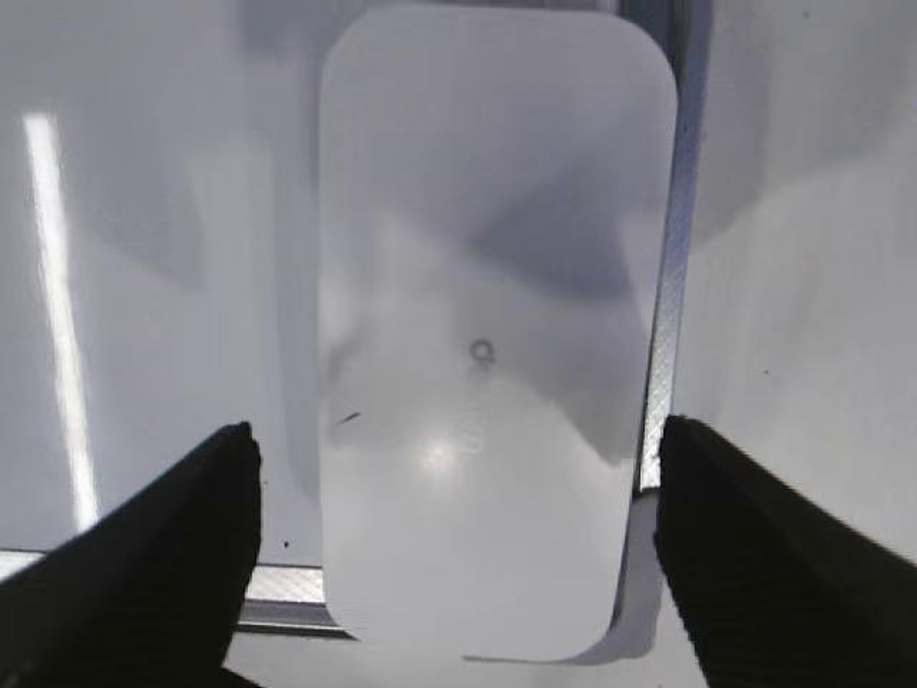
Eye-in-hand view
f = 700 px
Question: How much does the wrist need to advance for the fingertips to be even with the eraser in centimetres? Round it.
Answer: 2 cm.

